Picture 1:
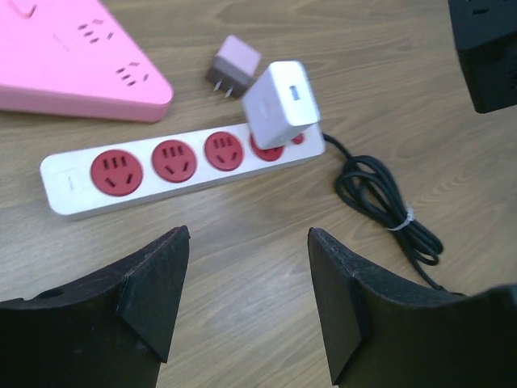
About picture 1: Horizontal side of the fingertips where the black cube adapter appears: right
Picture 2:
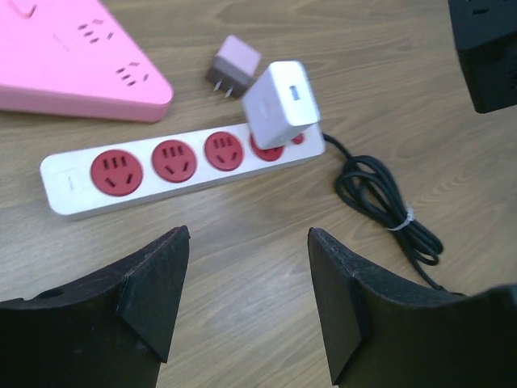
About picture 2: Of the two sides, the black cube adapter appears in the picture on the right.
